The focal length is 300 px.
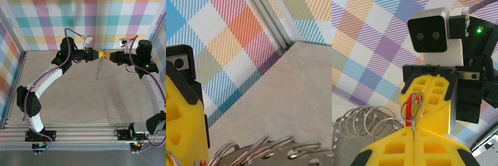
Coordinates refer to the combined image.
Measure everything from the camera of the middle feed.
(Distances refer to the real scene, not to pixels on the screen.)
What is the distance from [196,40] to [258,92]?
22.5 cm

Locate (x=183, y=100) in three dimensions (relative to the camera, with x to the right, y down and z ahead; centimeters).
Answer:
(-2.8, 0.7, 12.4)

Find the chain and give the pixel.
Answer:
(314,152)

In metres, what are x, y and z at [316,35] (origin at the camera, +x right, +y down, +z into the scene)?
(0.174, -0.124, 0.861)

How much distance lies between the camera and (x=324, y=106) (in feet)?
2.23

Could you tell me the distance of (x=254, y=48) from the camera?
956 mm

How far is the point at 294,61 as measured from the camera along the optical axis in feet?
2.85

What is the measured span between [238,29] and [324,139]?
1.438ft

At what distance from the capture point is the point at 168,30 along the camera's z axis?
0.80m

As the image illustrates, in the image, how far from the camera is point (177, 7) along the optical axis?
797mm

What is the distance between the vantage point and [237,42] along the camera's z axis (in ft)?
3.01

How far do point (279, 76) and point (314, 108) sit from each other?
0.18 metres

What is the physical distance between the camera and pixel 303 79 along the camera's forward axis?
79.4 centimetres

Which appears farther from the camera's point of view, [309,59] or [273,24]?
[273,24]

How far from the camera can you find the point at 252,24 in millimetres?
933
